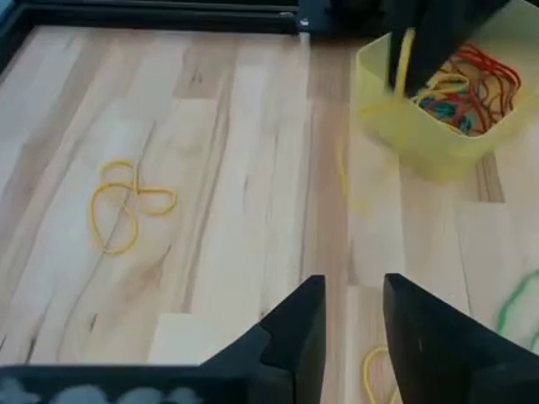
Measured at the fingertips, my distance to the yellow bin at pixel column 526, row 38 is 404 millimeters.
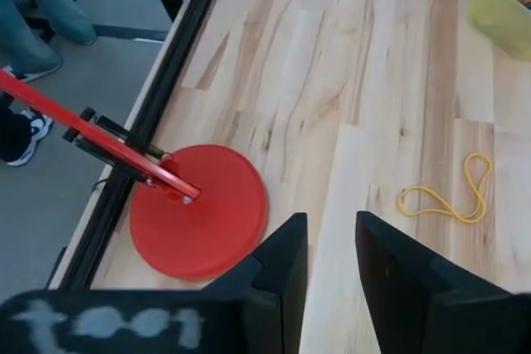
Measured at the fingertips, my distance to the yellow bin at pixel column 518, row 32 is 419 millimeters.
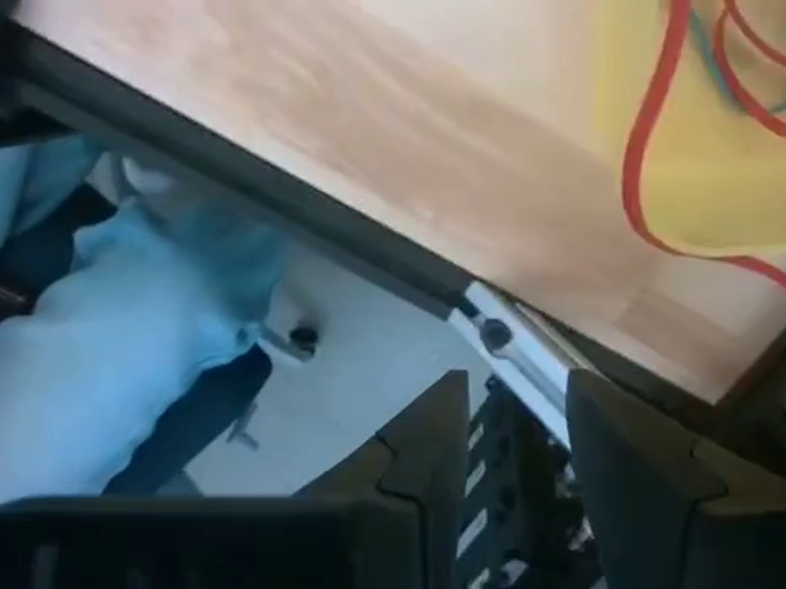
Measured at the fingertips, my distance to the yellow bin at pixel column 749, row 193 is 117 millimeters.
